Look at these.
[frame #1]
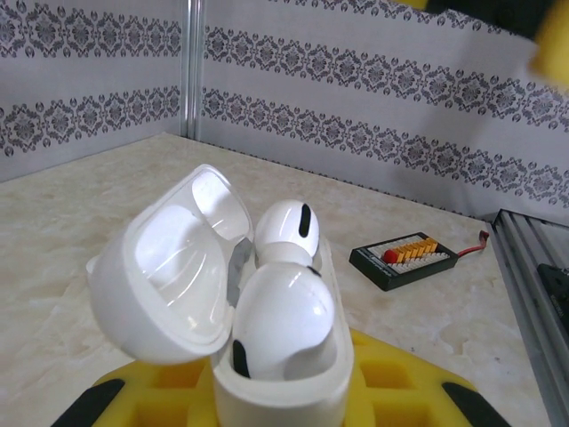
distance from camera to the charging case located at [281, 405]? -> around 46 mm
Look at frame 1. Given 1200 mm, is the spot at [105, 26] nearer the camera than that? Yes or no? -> yes
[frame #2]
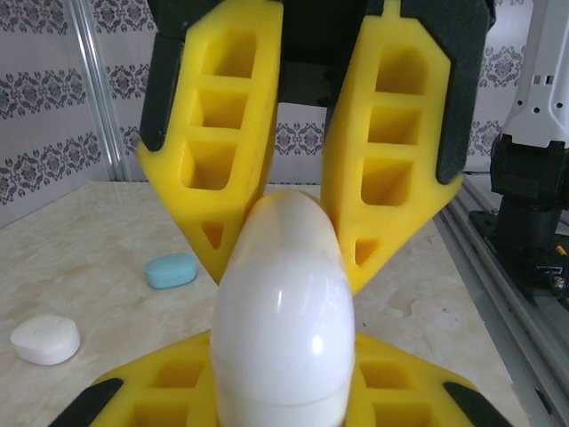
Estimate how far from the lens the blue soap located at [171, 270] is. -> around 405 mm
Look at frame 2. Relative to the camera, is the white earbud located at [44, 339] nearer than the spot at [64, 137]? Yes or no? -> yes
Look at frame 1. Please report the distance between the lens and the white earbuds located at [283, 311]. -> around 52 mm
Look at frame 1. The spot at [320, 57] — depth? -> around 716 mm
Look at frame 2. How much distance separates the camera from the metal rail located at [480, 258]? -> around 449 mm
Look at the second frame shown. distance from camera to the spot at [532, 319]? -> around 332 mm
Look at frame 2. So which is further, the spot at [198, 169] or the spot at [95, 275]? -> the spot at [95, 275]
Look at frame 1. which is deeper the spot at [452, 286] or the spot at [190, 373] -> the spot at [452, 286]
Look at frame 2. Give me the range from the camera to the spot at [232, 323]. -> around 48 mm
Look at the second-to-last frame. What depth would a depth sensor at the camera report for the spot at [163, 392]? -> around 59 mm
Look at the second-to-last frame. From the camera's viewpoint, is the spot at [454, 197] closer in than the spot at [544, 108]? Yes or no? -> no
